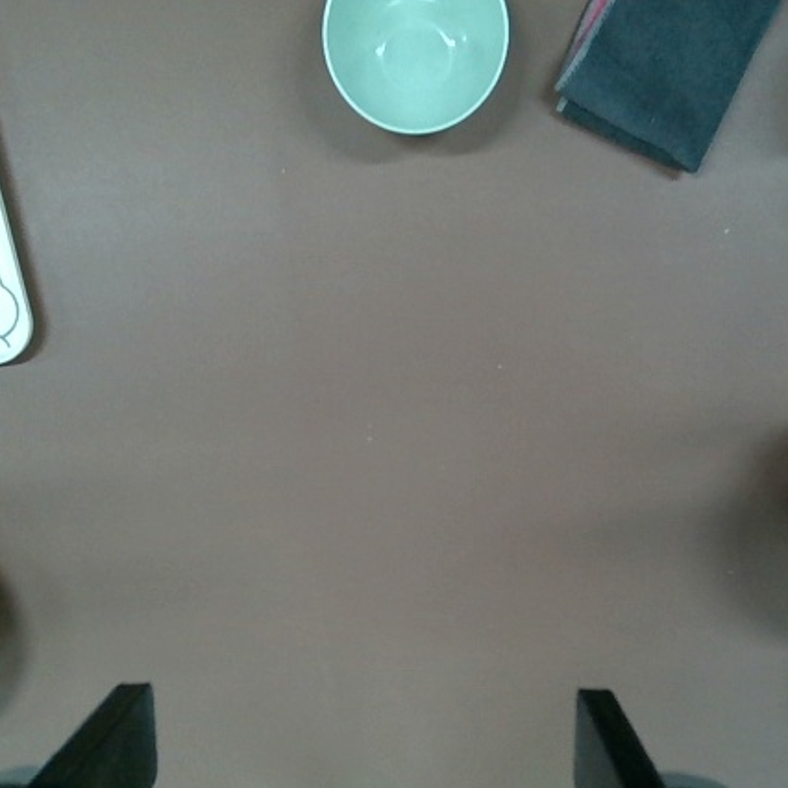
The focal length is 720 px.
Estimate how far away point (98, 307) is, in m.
0.549
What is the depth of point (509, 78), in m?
0.506
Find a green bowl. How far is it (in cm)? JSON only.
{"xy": [417, 63], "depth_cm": 49.7}
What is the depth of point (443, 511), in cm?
58.5
